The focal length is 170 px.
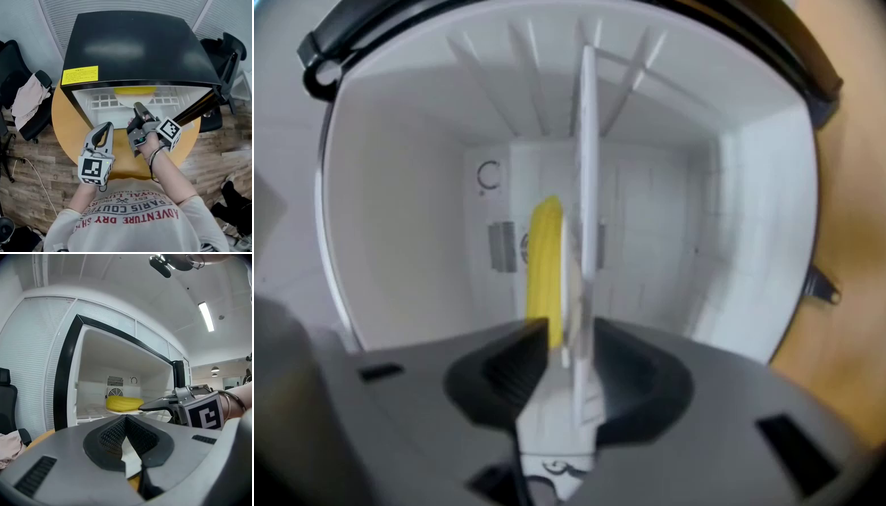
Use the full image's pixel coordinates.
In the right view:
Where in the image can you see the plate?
[586, 177]

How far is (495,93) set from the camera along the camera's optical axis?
10.5 cm

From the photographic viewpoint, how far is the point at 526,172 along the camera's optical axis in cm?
23.7

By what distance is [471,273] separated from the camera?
0.899ft

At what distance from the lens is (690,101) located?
0.104 m

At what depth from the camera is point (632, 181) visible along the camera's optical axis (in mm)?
244

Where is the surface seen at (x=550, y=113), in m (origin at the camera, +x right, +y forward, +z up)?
(-0.020, 0.151, 0.150)

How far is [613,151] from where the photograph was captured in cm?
23.1

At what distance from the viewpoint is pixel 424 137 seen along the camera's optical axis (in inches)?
5.20

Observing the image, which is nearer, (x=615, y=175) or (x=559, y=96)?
(x=559, y=96)

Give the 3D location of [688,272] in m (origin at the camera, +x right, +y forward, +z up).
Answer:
(0.210, 0.271, -0.037)

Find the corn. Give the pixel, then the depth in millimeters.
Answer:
[544,264], 133 millimeters

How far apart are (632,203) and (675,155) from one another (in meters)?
0.119

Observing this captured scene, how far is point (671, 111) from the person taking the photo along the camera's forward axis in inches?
5.13

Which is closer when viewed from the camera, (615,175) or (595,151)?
(595,151)

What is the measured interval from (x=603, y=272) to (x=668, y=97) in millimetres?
248

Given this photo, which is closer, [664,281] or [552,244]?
[552,244]

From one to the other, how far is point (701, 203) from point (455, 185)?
382mm

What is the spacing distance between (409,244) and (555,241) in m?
0.160
